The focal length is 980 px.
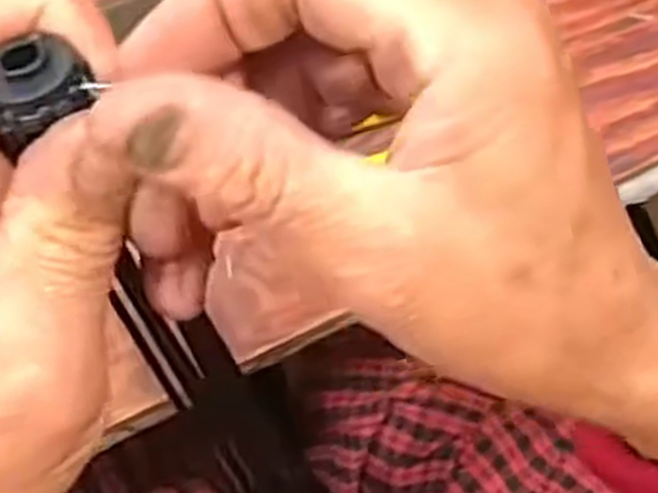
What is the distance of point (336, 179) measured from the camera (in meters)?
0.19

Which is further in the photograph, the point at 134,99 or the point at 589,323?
the point at 589,323

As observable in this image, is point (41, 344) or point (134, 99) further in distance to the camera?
point (41, 344)

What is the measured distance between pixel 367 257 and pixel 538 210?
0.03m

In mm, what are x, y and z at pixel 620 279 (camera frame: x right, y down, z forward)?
(61, 7, 200)

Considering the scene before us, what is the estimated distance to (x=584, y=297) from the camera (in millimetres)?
194

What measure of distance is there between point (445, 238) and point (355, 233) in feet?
0.06

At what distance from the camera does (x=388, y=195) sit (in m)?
0.19

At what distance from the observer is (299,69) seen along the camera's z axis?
0.23 metres

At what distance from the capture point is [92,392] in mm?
206

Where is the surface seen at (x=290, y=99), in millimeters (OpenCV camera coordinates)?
(-8, -34, 228)

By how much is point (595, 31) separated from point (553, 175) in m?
0.34

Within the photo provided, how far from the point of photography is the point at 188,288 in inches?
9.00

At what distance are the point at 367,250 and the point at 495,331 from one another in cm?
3.1

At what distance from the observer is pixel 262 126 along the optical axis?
182 mm

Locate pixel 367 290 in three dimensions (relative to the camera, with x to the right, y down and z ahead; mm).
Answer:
(8, 9, 188)

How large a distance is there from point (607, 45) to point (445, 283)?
0.34 m

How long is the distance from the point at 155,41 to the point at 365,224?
0.180 feet

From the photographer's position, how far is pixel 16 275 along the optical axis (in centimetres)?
20.8

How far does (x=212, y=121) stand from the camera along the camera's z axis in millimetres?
179
